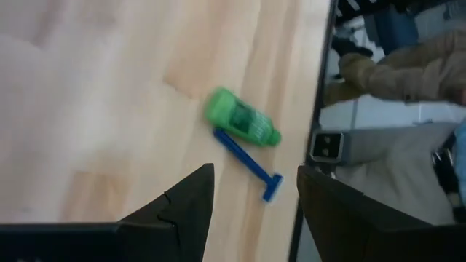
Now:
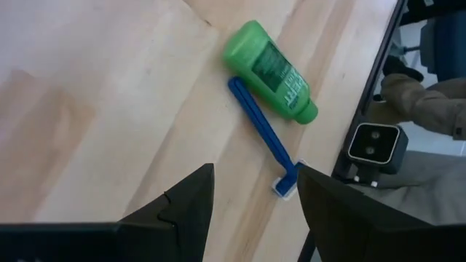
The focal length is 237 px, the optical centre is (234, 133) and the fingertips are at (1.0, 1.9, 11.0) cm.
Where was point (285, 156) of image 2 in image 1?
[264, 173]
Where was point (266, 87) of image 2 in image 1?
[241, 132]
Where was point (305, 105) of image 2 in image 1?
[271, 134]
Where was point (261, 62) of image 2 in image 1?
[234, 117]
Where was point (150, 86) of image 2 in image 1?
[160, 152]
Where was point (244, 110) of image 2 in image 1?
[227, 149]
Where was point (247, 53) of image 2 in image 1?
[223, 114]
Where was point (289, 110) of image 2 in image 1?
[260, 142]
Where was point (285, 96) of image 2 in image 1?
[255, 134]
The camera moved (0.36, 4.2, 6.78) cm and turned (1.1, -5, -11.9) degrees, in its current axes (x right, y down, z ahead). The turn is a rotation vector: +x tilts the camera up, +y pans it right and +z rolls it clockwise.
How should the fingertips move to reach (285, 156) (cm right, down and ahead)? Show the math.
Same point in image 1: (264, 173)
Lens distortion: small
Corrected for the turn = (264, 173) rotated by (-1.1, 5, 11.9) degrees = (276, 186)
Parallax in y = 186 - 156 = 30 px
Pixels from centre = 186 - 133 = 53 px
Depth = (focal length * move down - pixels from centre * move ahead) / parallax = (237 * 4.2 - 53 * 6.78) / 30 = (995.4 - 359.34) / 30 = 636.06 / 30 = 21.2 cm
Right of the camera = (x - centre x) * depth / focal length = (285 - 234) * 21.2 / 237 = 4.6 cm
Down from the camera = (y - centre y) * depth / focal length = (156 - 133) * 21.2 / 237 = 2.1 cm
From the fingertips = (right, down, depth) - fingertips = (4.6, 2.1, 21.2) - (1.0, 1.9, 11.0) = (3.6, 0.2, 10.2) cm
Would closing now pinch that exact spot? no
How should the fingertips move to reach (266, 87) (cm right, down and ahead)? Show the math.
Same point in image 1: (241, 132)
Lens distortion: small
Corrected for the turn = (241, 132) rotated by (-1.1, 5, 11.9) degrees = (261, 140)
Parallax in y = 140 - 87 = 53 px
Pixels from centre = 140 - 133 = 7 px
Depth = (focal length * move down - pixels from centre * move ahead) / parallax = (237 * 4.2 - 7 * 6.78) / 53 = (995.4 - 47.46) / 53 = 947.94 / 53 = 17.9 cm
Right of the camera = (x - centre x) * depth / focal length = (266 - 234) * 17.9 / 237 = 2.4 cm
Down from the camera = (y - centre y) * depth / focal length = (87 - 133) * 17.9 / 237 = -3.5 cm
From the fingertips = (right, down, depth) - fingertips = (2.4, -3.5, 17.9) - (1.0, 1.9, 11.0) = (1.4, -5.4, 6.9) cm
Would closing now pinch that exact spot? no
